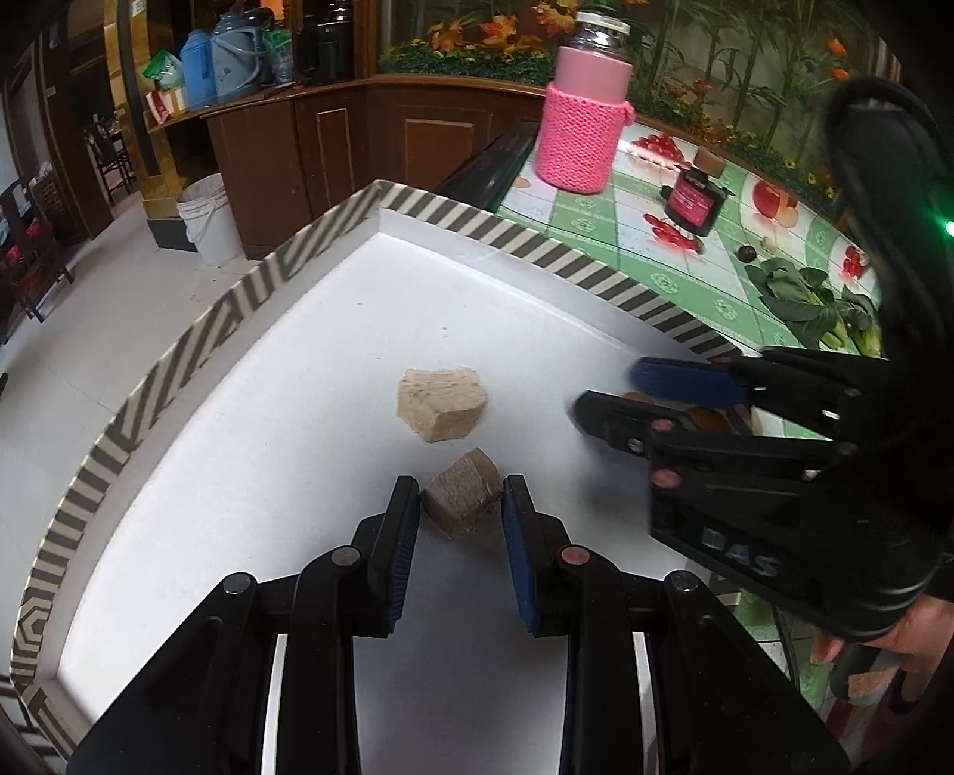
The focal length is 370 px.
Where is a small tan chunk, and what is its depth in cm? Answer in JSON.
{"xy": [462, 500], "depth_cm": 10.9}
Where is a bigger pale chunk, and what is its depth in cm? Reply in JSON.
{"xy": [442, 403], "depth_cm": 12.8}
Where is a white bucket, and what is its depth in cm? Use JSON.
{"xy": [208, 217], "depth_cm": 116.1}
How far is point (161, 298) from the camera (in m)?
1.216
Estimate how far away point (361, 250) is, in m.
0.192
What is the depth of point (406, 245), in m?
0.198
